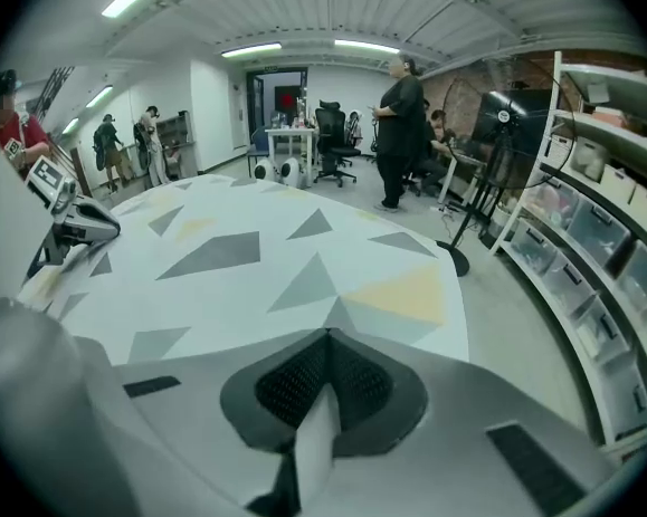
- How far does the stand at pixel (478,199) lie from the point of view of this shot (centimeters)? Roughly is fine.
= 83
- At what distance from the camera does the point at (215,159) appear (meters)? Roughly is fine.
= 3.07
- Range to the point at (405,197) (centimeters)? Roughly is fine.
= 215
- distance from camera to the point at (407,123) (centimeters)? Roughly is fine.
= 104
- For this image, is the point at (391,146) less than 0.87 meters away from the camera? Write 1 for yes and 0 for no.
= 0
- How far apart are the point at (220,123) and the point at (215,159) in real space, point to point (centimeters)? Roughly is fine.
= 92
